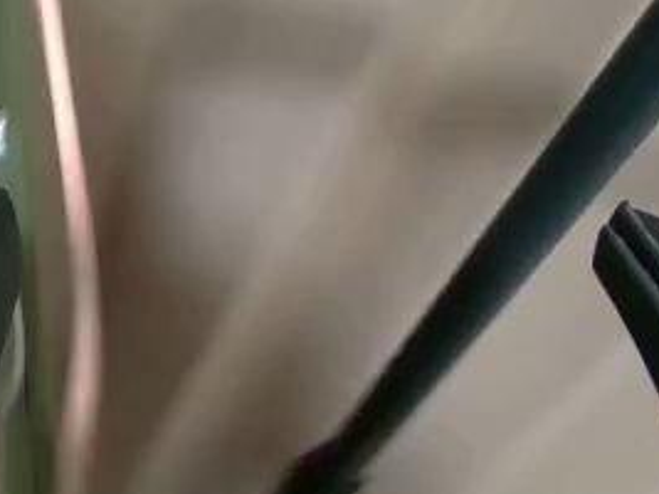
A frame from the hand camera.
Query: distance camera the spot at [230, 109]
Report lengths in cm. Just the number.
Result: 48.4
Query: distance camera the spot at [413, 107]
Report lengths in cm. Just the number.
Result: 50.4
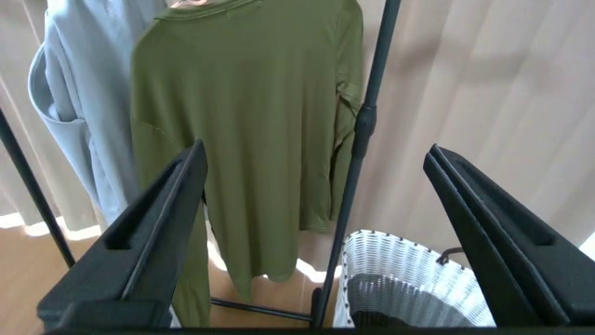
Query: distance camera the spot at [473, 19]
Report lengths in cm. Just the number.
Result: 61.5
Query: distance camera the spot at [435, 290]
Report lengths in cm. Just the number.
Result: 72.1
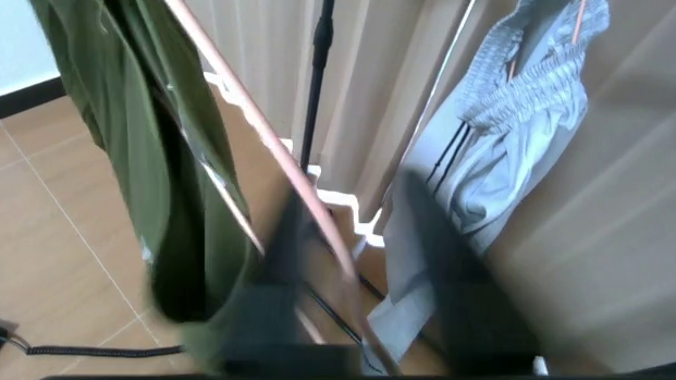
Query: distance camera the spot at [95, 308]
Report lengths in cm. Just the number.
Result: 102.3
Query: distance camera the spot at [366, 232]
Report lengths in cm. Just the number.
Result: 124.9
